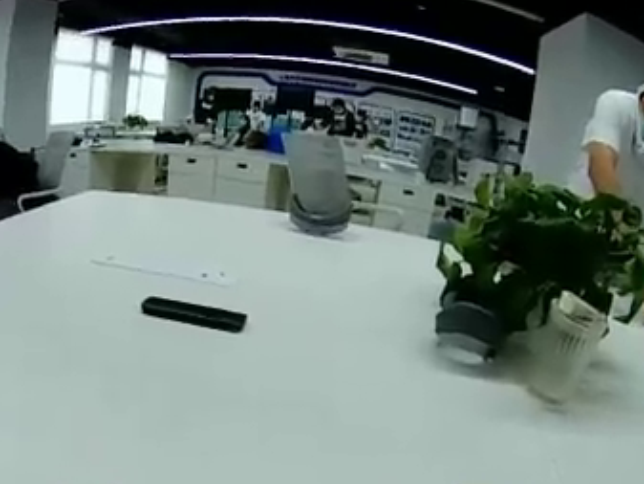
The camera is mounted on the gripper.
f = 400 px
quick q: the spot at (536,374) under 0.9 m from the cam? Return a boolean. true
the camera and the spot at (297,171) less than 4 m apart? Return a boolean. true
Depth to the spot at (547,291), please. 0.503 m
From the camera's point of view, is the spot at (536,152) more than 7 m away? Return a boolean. false
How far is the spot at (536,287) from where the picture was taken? 0.510 m
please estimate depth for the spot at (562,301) 0.439 m
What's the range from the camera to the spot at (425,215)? 2.622 m
